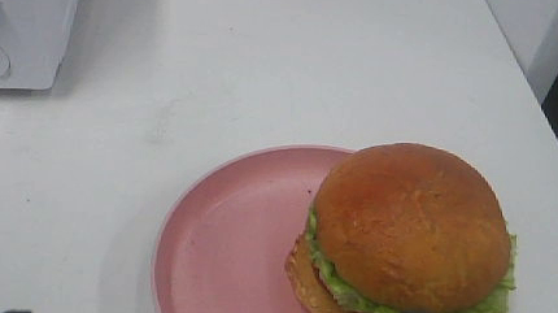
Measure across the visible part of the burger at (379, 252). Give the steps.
Physical size ≈ 12.3 cm
Edge pixels: (290, 279), (502, 216)
Size in pixels = √((502 - 290)² + (279 - 216)²) = 221 px
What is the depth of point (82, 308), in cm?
40.3
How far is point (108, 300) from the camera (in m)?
0.41
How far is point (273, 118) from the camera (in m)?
0.52
